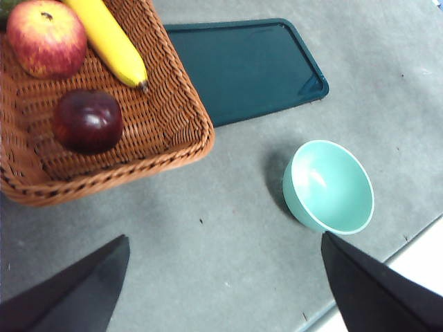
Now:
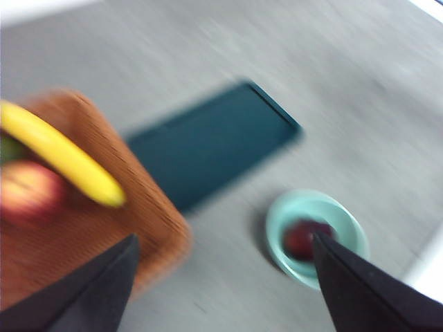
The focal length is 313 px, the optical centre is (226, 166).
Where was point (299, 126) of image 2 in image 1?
[326, 83]
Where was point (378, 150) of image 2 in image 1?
[390, 132]
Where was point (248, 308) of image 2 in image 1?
[245, 235]
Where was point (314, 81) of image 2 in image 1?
[347, 49]
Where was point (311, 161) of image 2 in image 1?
[330, 120]
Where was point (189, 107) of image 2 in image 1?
[224, 24]
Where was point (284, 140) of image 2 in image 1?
[310, 92]
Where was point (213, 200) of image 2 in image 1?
[231, 124]
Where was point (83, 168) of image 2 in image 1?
[110, 32]
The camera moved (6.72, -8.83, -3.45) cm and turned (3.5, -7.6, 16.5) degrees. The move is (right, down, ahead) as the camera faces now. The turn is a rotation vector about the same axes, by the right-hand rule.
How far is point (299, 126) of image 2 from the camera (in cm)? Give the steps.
Match in image 1: (326, 83)
Lens distortion: small
Corrected for the turn = (326, 83) rotated by (-3.5, 7.6, -16.5) degrees = (345, 68)
Shift in y = 68 - 126 = -58 px
Pixels from centre = 68 - 166 = -98 px
Depth = (focal length * move down - pixels from centre * move ahead) / shift = (313 * (-8.83) - (-98) * (-3.45)) / (-58) = (-2763.79 - 338.1) / (-58) = -3101.89 / (-58) = 53.5 cm
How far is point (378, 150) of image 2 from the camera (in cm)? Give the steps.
Match in image 1: (390, 132)
Lens distortion: small
Corrected for the turn = (390, 132) rotated by (-3.5, 7.6, -16.5) degrees = (429, 95)
Shift in y = 95 - 150 = -55 px
Pixels from centre = 95 - 166 = -71 px
Depth = (focal length * move down - pixels from centre * move ahead) / shift = (313 * (-8.83) - (-71) * (-3.45)) / (-55) = (-2763.79 - 244.95) / (-55) = -3008.74 / (-55) = 54.7 cm
